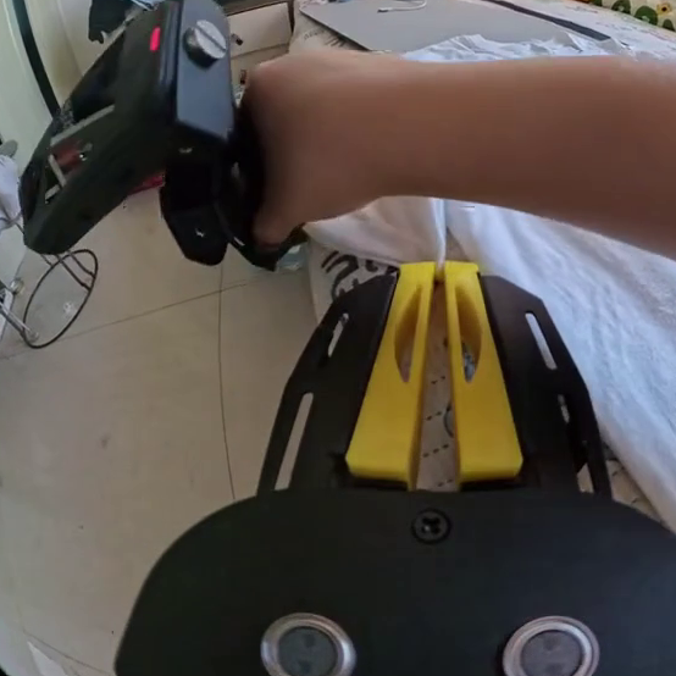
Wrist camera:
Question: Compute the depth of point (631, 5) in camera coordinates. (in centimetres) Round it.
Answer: Roughly 56 centimetres from the viewpoint.

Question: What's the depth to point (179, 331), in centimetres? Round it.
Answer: The camera is 99 centimetres from point (179, 331).

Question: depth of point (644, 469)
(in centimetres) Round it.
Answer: It's 11 centimetres away.

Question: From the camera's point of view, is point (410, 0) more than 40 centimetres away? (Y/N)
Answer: Y

